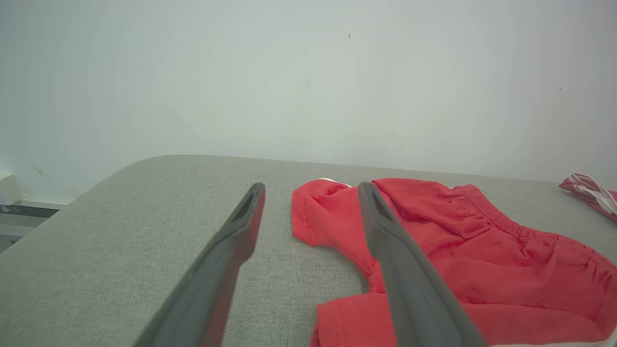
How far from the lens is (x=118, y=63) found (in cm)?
52.9

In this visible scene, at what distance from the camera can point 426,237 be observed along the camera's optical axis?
25.7cm

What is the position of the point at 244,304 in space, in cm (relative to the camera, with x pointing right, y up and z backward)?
(-5.7, -10.5, -20.0)

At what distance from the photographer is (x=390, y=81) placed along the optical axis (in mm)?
558

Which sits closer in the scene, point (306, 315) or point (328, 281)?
point (306, 315)

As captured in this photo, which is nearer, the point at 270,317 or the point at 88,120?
the point at 270,317

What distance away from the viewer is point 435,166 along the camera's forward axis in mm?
660

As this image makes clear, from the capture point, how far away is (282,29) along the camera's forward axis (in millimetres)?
507

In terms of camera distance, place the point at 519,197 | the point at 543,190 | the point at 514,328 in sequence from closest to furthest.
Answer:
the point at 514,328, the point at 519,197, the point at 543,190

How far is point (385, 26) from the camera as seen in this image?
19.94 inches

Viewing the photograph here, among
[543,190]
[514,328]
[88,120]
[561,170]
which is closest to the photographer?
[514,328]

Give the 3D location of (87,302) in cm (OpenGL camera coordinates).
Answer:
(-19.1, -10.2, -18.8)

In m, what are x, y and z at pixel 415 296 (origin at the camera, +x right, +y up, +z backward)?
(0.029, -0.031, -0.063)

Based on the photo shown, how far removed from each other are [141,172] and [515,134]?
0.896 metres

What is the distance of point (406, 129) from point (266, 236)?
1.655ft

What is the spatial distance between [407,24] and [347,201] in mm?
471

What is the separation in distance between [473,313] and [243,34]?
2.019 ft

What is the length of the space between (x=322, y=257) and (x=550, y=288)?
0.694ft

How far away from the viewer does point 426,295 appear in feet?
0.203

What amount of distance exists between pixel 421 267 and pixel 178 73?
0.653m

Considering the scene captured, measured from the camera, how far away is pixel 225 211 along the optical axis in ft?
0.989

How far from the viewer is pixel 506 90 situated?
0.568 m

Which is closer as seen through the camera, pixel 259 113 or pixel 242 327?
pixel 242 327
